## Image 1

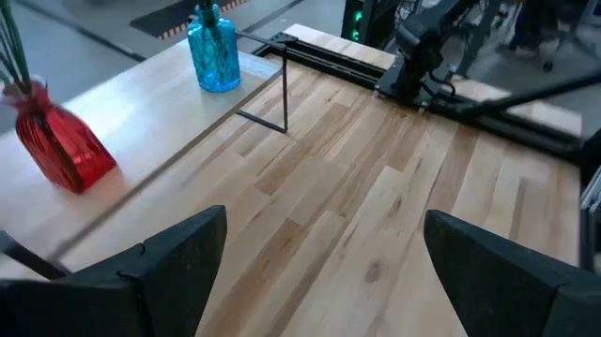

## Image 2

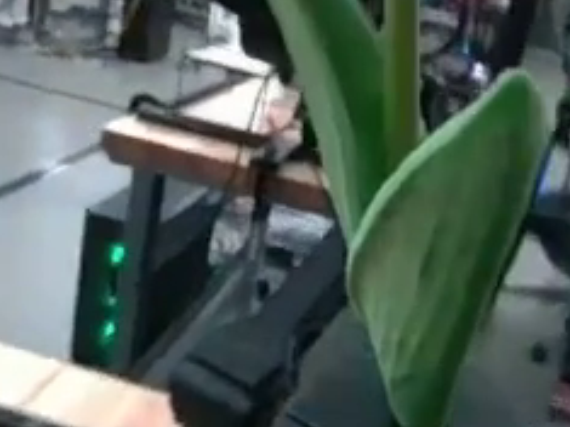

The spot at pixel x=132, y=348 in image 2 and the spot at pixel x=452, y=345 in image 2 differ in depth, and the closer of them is the spot at pixel x=452, y=345 in image 2.
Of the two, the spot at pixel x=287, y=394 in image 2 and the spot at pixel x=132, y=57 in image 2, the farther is the spot at pixel x=132, y=57 in image 2.
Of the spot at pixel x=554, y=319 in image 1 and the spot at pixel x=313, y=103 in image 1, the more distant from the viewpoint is the spot at pixel x=313, y=103 in image 1.
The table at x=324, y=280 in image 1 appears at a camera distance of 42.0 cm.
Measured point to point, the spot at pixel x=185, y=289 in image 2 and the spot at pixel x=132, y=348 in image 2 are 31.0 cm apart.
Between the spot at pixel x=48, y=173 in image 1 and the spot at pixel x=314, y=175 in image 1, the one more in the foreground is the spot at pixel x=48, y=173 in image 1.
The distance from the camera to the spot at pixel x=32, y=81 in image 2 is 523.8 cm.
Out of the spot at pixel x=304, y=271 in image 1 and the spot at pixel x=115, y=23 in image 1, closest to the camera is the spot at pixel x=304, y=271 in image 1.
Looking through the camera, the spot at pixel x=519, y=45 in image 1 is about 251.2 cm away.
